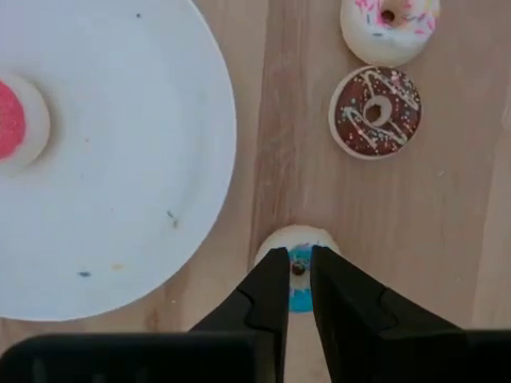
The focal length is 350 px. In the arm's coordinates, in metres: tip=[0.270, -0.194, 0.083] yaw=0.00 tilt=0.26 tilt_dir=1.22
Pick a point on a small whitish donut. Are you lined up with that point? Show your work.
Small whitish donut: at (388, 26)
Going straight down, the gripper lands at: (268, 213)
Offset right in the image ≈ 0.058 m
Offset up in the image ≈ 0.097 m
Image right, in the arm's axes = (cos(yaw), sin(yaw)) = (cos(0.00), sin(0.00)) = (1.000, 0.000)
Image up, in the arm's axes = (-sin(yaw), cos(yaw)) = (0.000, 1.000)
Move = offset right × image right + offset up × image up = 0.058 × (1.000, 0.000) + 0.097 × (0.000, 1.000) = (0.058, 0.097) m
Target = tip + move = (0.270, -0.194) + (0.058, 0.097) = (0.328, -0.097) m
Length of the move = √(0.058² + 0.097²) = 0.113 m
Lined up (within 0.02 m)? 0.113 ≥ 0.02, so no
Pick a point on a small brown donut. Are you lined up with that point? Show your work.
Small brown donut: at (376, 105)
Going straight down, the gripper lands at: (268, 213)
Offset right in the image ≈ 0.056 m
Offset up in the image ≈ 0.059 m
Image right, in the arm's axes = (cos(yaw), sin(yaw)) = (cos(0.00), sin(0.00)) = (1.000, 0.000)
Image up, in the arm's axes = (-sin(yaw), cos(yaw)) = (0.000, 1.000)
Move = offset right × image right + offset up × image up = 0.056 × (1.000, 0.000) + 0.059 × (0.000, 1.000) = (0.056, 0.059) m
Target = tip + move = (0.270, -0.194) + (0.056, 0.059) = (0.326, -0.135) m
Length of the move = √(0.056² + 0.059²) = 0.081 m
Lined up (within 0.02 m)? 0.081 ≥ 0.02, so no
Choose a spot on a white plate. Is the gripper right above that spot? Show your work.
White plate: at (54, 240)
Going straight down, the gripper lands at: (268, 213)
Offset right in the image ≈ -0.115 m
Offset up in the image ≈ -0.011 m
Image right, in the arm's axes = (cos(yaw), sin(yaw)) = (cos(0.00), sin(0.00)) = (1.000, 0.000)
Image up, in the arm's axes = (-sin(yaw), cos(yaw)) = (0.000, 1.000)
Move = offset right × image right + offset up × image up = -0.115 × (1.000, 0.000) + (-0.011) × (0.000, 1.000) = (-0.115, -0.011) m
Target = tip + move = (0.270, -0.194) + (-0.115, -0.011) = (0.155, -0.205) m
Length of the move = √((-0.115)² + (-0.011)²) = 0.116 m
Lined up (within 0.02 m)? 0.116 ≥ 0.02, so no
